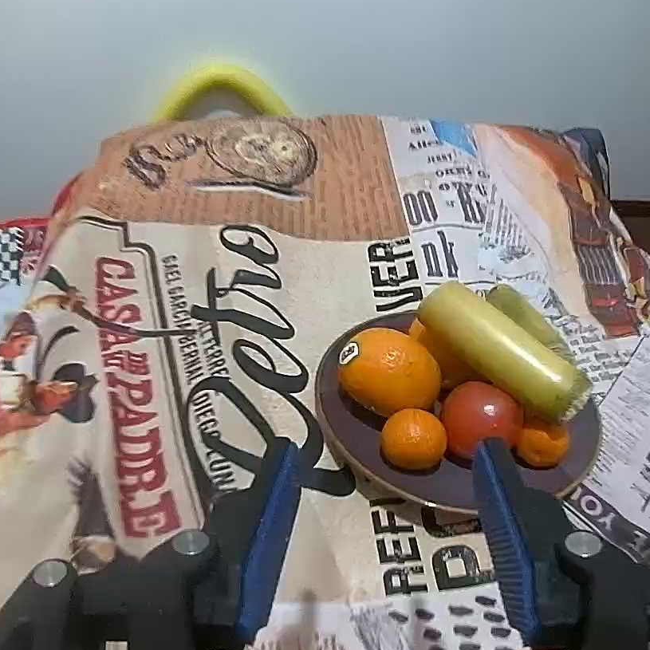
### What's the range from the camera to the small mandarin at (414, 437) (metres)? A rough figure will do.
0.26 metres

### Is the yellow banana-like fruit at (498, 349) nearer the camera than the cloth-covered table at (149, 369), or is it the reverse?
the yellow banana-like fruit

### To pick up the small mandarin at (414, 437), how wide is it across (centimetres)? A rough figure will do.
4 centimetres

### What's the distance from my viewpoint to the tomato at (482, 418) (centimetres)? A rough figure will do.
27 centimetres

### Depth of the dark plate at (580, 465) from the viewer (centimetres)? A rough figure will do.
28 centimetres

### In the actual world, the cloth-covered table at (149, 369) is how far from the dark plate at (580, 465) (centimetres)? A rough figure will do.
30 centimetres

